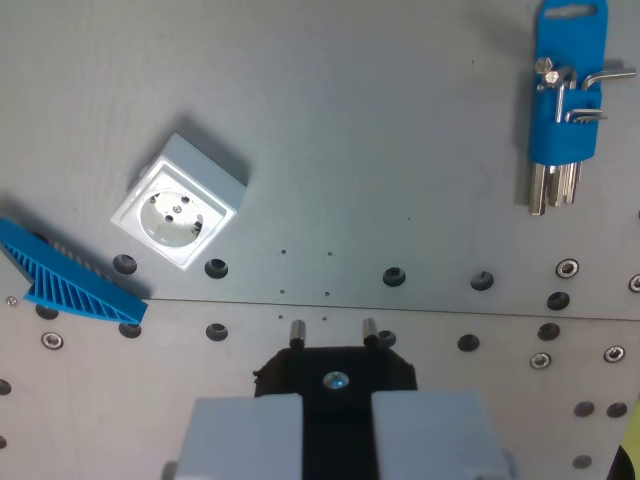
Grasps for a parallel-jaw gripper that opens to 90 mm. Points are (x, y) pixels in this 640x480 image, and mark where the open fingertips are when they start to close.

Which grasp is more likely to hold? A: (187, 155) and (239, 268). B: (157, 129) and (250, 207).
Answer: B

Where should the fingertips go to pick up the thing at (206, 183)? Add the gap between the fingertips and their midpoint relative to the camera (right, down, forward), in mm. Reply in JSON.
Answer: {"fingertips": [[128, 161], [228, 234]], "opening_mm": 81, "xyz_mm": [-97, -33, 425]}

